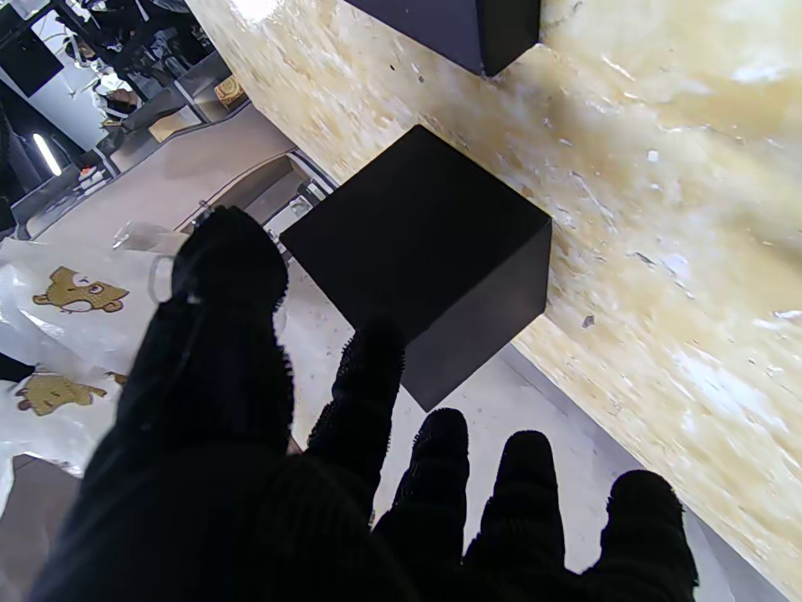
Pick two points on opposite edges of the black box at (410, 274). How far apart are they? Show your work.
Actual size ~ 14.6 cm
Endpoints: (352, 325), (511, 189)
Size in the image = sqrt((511 - 352)**2 + (325 - 189)**2) = 209 px
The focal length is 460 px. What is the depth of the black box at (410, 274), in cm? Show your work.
Distance = focal length * actual size / size in the image = 460 * 14.6 / 209 = 32.1 cm
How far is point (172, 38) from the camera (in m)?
2.31
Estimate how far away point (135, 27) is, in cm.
228.3
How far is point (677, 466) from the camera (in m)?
0.42
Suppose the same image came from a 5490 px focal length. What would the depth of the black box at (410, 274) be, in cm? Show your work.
Distance = focal length * actual size / size in the image = 5490 * 14.6 / 209 = 383.5 cm
